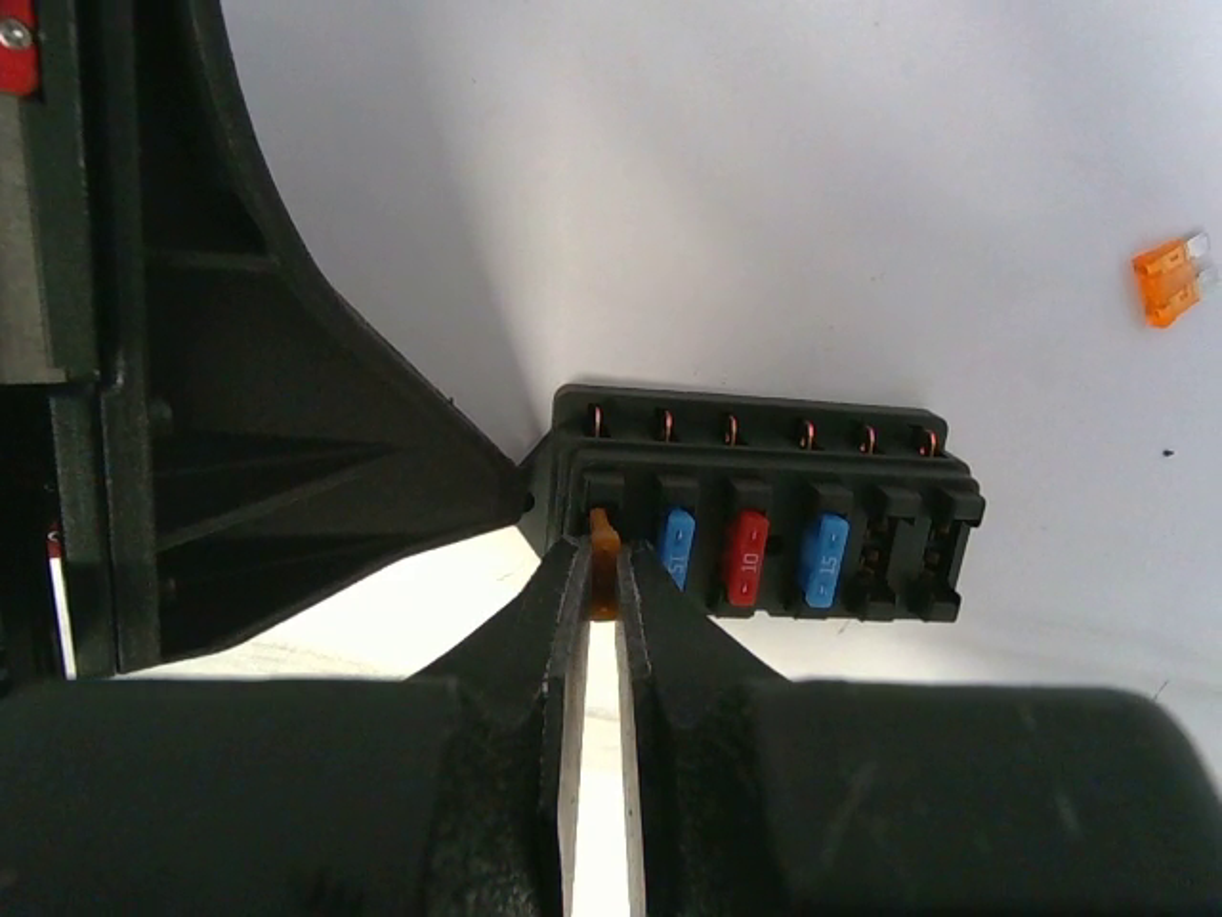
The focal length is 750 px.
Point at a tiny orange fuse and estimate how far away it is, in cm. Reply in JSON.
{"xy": [1177, 276], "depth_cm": 18.2}
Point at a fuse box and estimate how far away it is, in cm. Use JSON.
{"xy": [778, 507], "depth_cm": 16.0}
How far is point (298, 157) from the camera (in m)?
0.15
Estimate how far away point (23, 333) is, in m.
0.07
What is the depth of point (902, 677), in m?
0.21
